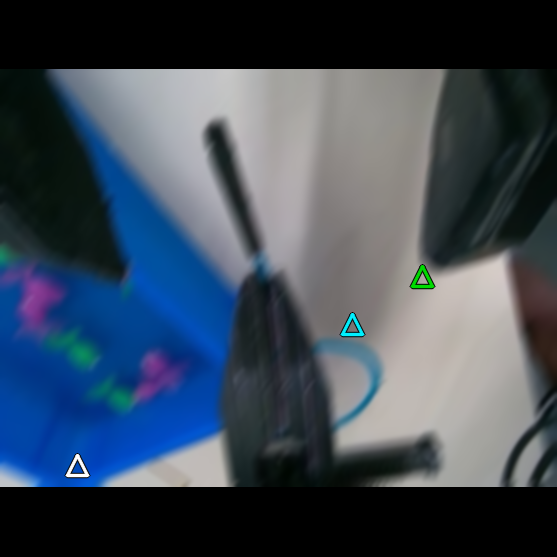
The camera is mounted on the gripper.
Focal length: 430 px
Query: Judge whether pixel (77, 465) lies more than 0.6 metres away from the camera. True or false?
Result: False
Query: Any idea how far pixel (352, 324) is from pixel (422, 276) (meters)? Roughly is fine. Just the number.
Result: 0.07
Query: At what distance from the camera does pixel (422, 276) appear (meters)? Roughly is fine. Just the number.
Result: 0.32
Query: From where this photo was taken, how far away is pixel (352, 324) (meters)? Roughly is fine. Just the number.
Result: 0.35
